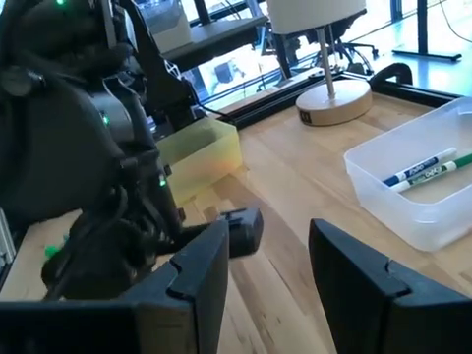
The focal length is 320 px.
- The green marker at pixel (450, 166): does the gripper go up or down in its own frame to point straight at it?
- Down.
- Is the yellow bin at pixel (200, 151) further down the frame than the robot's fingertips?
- Nope.
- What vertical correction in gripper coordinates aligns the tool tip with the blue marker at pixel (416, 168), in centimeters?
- Down 7.0 centimeters.
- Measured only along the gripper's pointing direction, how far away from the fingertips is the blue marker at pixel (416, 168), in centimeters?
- 26.8 centimeters.
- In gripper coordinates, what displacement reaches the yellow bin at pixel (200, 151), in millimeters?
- Left 78 millimeters; down 82 millimeters; forward 381 millimeters.
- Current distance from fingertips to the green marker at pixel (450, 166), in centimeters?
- 35.0 centimeters.
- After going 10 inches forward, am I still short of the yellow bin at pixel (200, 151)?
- Yep.
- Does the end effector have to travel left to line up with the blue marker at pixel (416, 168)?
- Nope.
